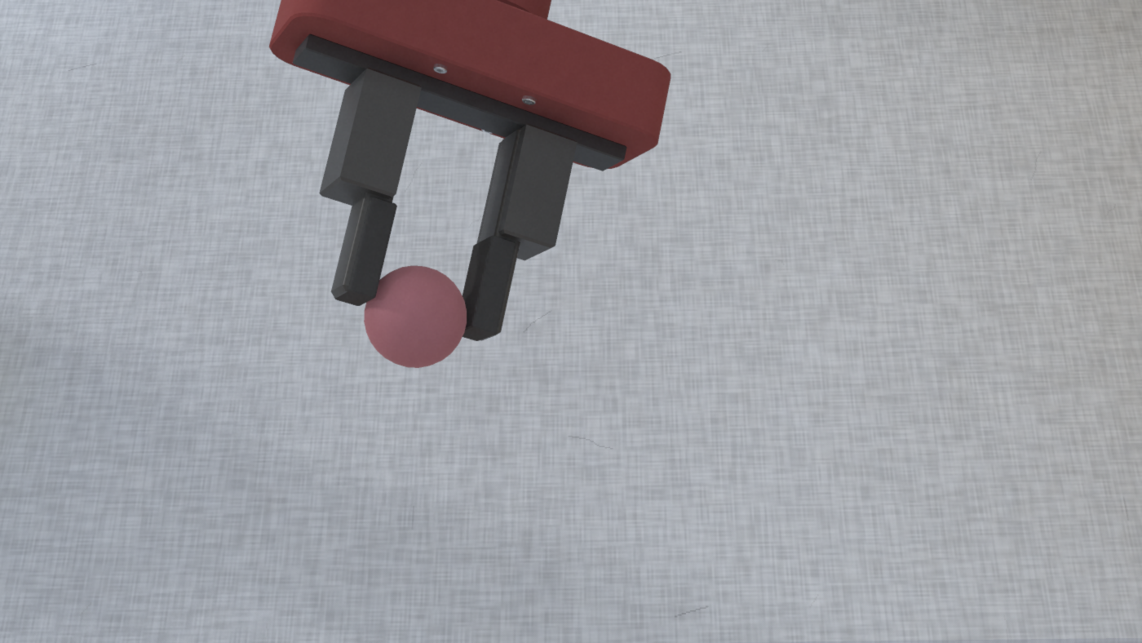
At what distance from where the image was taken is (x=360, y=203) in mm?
549

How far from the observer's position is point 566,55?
1.857 ft

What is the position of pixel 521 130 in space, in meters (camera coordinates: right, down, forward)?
(-0.018, -0.068, 0.574)

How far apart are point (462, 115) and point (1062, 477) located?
331 mm

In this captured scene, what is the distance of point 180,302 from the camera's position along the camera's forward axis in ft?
2.578

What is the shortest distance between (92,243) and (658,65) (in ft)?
1.175

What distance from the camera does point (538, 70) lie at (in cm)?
56.1

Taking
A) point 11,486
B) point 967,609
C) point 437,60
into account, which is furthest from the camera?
point 11,486

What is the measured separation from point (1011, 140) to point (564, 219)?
9.25 inches

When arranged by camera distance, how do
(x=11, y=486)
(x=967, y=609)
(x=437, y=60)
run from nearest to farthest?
(x=437, y=60), (x=967, y=609), (x=11, y=486)

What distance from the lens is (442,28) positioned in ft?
1.798

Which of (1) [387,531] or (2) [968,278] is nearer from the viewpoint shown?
(1) [387,531]

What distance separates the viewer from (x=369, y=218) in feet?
1.789

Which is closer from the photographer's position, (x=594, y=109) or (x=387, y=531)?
(x=594, y=109)

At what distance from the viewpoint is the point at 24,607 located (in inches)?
27.63

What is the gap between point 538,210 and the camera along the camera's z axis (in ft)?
1.863

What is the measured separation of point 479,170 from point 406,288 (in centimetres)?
28.9

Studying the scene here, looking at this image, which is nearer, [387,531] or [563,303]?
[387,531]

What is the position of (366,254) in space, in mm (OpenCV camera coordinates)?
(-69, -23, 543)

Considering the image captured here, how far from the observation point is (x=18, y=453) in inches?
29.26

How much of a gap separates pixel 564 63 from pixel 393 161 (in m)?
0.071

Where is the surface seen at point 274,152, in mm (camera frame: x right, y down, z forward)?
(-155, -88, 834)

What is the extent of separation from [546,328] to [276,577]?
0.571 ft
